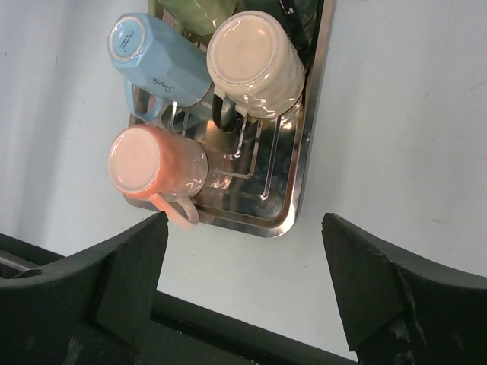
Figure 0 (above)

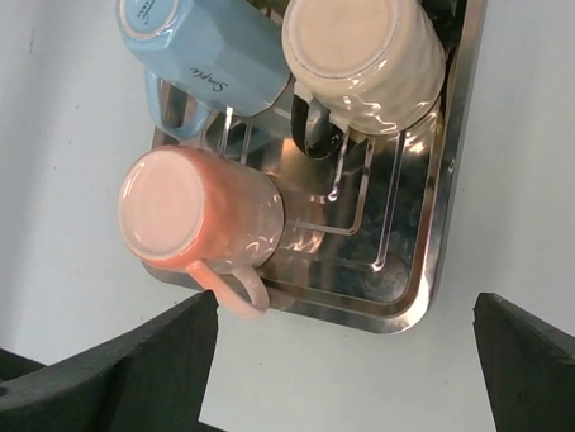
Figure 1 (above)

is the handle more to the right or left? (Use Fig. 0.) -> Left
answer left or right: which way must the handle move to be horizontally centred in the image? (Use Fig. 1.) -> Right
